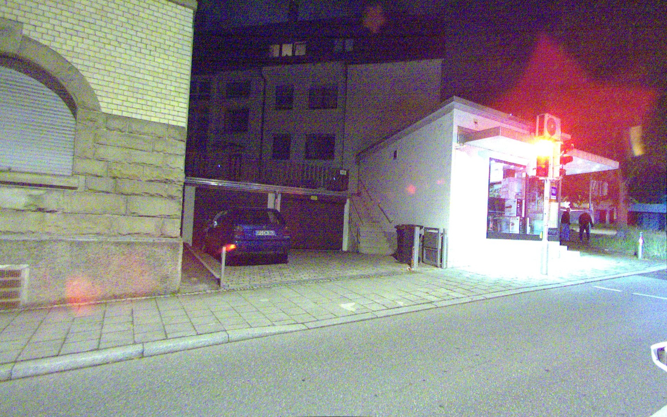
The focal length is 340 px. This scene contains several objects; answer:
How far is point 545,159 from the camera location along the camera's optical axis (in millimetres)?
8543

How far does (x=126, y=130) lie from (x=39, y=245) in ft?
6.34

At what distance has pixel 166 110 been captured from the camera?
5569 mm

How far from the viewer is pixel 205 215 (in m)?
12.0

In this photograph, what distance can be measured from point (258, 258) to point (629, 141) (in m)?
16.2

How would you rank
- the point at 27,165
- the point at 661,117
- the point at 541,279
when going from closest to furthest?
1. the point at 27,165
2. the point at 541,279
3. the point at 661,117

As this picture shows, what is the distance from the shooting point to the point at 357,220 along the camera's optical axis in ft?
44.5

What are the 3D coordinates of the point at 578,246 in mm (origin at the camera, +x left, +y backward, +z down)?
(-10073, -14236, 1418)

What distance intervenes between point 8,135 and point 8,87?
2.14ft

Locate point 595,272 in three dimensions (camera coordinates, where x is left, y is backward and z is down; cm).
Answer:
(-656, -864, 150)

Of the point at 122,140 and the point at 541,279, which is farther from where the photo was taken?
the point at 541,279

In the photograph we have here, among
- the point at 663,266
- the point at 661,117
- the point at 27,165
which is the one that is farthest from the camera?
the point at 661,117

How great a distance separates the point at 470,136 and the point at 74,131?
8.11m

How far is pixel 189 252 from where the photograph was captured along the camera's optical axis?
30.5ft

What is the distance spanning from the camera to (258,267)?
782cm

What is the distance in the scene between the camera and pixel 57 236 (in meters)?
4.80

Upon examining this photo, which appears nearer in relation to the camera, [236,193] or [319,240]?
[236,193]

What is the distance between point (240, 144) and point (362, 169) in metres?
7.38

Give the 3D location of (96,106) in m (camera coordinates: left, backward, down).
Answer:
(3.53, -5.02, -1.47)

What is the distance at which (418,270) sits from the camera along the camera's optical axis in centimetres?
798

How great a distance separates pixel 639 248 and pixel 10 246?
17973mm

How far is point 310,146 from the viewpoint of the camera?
2007 cm

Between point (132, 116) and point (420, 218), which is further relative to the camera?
point (420, 218)
